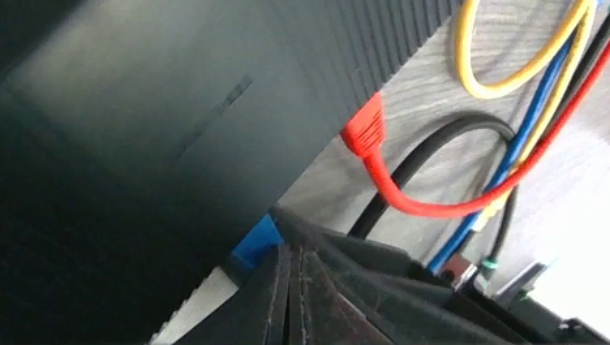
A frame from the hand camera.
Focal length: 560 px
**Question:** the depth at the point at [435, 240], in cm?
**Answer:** 33.1 cm

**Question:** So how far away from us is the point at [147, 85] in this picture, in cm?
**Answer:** 8.2 cm

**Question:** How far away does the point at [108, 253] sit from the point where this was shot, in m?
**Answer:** 0.093 m

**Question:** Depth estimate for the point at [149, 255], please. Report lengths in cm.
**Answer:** 10.1 cm

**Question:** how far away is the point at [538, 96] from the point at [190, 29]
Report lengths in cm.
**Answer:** 26.8 cm

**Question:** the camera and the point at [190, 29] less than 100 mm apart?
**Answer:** yes

